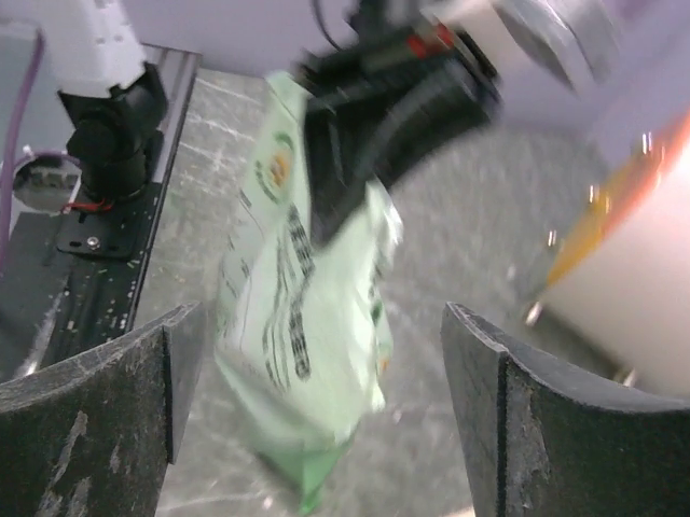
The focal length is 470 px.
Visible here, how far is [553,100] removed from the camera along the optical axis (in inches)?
31.95

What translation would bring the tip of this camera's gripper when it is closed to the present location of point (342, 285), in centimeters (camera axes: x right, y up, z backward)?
(0.5, 0.4, -8.7)

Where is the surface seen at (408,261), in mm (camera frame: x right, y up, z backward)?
(76, -3, -570)

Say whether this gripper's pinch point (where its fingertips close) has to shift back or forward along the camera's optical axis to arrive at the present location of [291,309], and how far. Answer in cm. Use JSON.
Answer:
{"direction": "forward", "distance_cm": 11.3}

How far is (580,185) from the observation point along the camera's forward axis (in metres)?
0.758

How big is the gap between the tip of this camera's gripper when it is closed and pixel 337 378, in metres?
0.083

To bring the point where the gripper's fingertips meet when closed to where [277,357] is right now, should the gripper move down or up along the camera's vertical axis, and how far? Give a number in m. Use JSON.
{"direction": "down", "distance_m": 0.036}

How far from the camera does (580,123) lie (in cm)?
85.8

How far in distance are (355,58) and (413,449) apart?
345mm

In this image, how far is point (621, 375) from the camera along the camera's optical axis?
20.64 inches

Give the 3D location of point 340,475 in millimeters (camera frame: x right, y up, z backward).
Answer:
(-4, -188, -404)

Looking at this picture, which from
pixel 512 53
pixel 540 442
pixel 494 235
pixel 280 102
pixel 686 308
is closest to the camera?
pixel 540 442

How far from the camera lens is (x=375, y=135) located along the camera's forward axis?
251 millimetres

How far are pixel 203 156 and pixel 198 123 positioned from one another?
6.5 centimetres

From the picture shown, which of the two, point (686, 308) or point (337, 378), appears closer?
point (337, 378)

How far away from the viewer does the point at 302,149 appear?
28.1cm

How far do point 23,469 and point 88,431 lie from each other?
1.7cm

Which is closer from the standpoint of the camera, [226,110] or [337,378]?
[337,378]

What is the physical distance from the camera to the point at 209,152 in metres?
0.598

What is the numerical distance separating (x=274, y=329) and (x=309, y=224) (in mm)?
64

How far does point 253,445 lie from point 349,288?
23.7 centimetres

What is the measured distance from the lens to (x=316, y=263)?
265 mm

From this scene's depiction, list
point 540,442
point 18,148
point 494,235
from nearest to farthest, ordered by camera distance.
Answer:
point 540,442, point 18,148, point 494,235

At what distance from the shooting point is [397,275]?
552mm

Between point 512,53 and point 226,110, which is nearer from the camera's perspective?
point 512,53

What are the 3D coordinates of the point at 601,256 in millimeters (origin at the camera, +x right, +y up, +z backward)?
(229, 1, -417)

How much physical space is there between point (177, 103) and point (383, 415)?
485 mm
